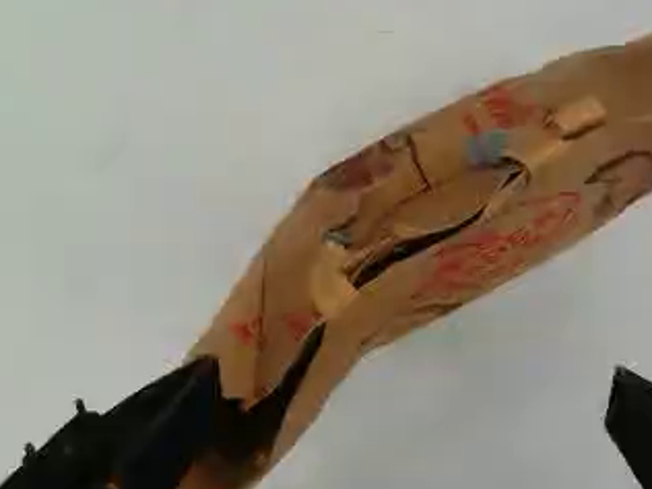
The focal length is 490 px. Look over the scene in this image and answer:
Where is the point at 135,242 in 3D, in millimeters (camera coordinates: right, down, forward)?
(-193, -2, 553)

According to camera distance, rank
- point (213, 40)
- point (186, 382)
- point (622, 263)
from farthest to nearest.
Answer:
point (213, 40)
point (622, 263)
point (186, 382)

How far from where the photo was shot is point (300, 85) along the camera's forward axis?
1.637 ft

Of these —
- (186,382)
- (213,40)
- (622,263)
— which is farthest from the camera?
(213,40)

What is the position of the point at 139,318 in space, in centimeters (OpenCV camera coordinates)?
(-19.4, 7.9, 56.4)

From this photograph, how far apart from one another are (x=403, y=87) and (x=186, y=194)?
0.243 meters

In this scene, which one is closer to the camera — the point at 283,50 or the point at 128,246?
the point at 283,50

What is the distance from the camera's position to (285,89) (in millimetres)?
502

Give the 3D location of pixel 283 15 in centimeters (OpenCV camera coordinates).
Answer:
(-3.8, -21.9, 49.2)

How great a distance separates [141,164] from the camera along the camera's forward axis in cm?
54.0

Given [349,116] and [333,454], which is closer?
[349,116]

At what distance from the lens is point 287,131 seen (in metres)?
0.507

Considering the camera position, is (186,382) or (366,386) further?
(366,386)

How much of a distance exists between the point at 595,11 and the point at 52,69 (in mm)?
530

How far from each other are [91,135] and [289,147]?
0.655 ft

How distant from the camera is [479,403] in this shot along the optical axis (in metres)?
0.511

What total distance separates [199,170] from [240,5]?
16.3cm

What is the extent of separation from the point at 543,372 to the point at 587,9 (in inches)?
14.30

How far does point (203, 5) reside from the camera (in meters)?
0.506

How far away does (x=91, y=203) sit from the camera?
1.824ft

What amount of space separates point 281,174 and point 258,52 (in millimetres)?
117

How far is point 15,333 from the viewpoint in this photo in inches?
23.37

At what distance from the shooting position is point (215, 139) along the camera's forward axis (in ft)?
1.712
